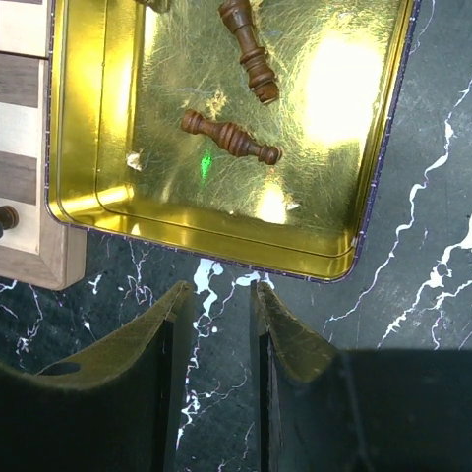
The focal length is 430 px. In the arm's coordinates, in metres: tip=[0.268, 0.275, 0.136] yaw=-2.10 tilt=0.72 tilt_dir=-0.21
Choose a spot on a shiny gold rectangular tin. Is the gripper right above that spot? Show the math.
Shiny gold rectangular tin: pixel (146, 182)
Spot straight below the gripper: (275, 233)
Gap right in the image ≈ -0.084 m
Gap up in the image ≈ 0.030 m
Image right, in the arm's axes = (cos(yaw), sin(yaw)) = (cos(-2.10), sin(-2.10)) = (-0.505, -0.863)
Image up, in the arm's axes = (-sin(yaw), cos(yaw)) = (0.863, -0.505)
Move = gap right × image right + gap up × image up = -0.084 × (-0.505, -0.863) + 0.030 × (0.863, -0.505) = (0.068, 0.057) m
Target = tip + move = (0.268, 0.275) + (0.068, 0.057) = (0.336, 0.332) m
Distance to move = √(0.068² + 0.057²) = 0.089 m
Lined up (within 0.02 m)? 0.089 ≥ 0.02, so no
